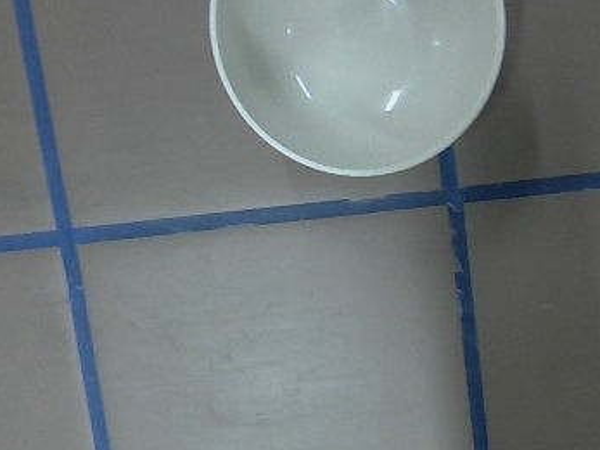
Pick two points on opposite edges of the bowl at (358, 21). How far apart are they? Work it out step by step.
Physical size ≈ 15.4 cm
Edge pixels: (210, 23), (504, 23)
Size in pixels = 504 − 210 = 294 px
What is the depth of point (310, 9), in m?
0.474
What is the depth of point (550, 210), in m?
0.492
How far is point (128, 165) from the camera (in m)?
0.490
